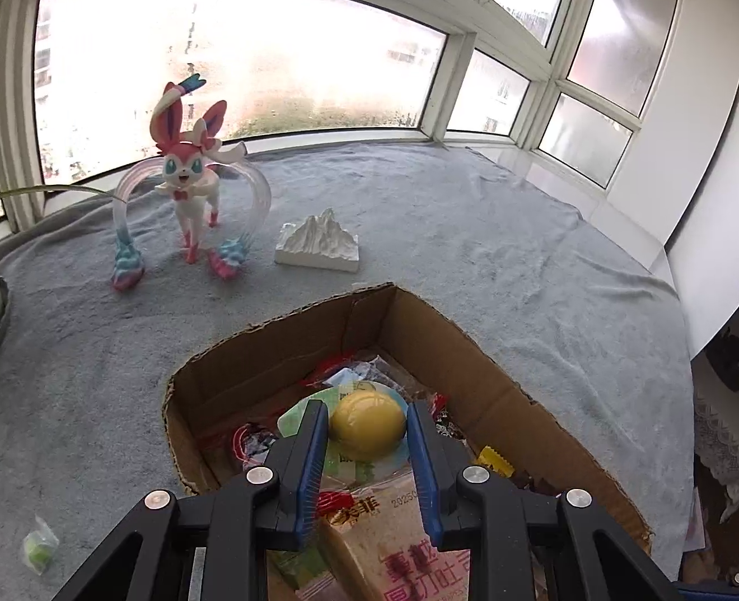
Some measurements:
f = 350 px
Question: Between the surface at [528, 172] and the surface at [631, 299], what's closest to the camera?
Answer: The surface at [631, 299].

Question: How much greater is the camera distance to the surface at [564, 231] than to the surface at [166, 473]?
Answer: Roughly 44.9 centimetres.

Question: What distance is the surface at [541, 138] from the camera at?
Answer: Roughly 125.7 centimetres.

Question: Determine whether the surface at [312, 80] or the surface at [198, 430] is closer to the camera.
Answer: The surface at [198, 430].

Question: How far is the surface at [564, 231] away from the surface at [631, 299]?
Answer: Roughly 19.7 centimetres.

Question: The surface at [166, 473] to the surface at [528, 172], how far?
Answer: Roughly 111.8 centimetres.

